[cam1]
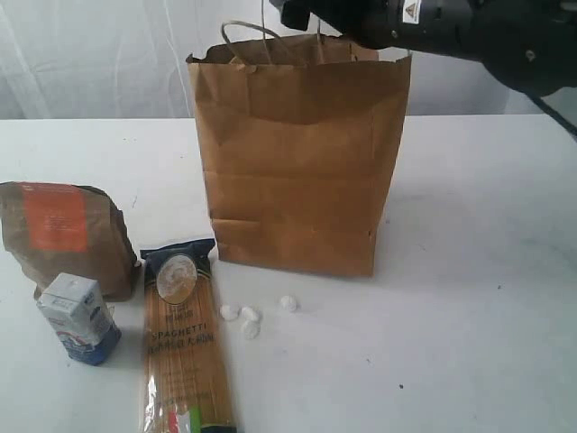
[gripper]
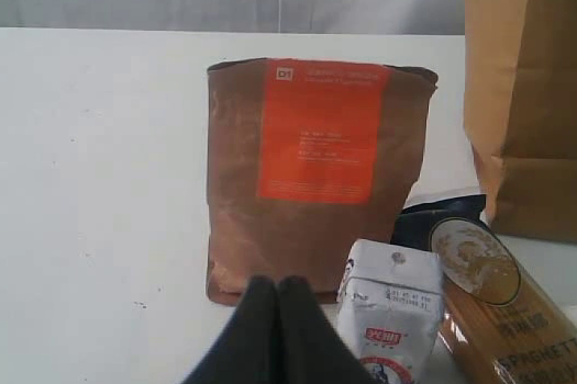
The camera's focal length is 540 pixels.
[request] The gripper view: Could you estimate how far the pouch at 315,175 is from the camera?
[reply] Approximately 30.8 cm.
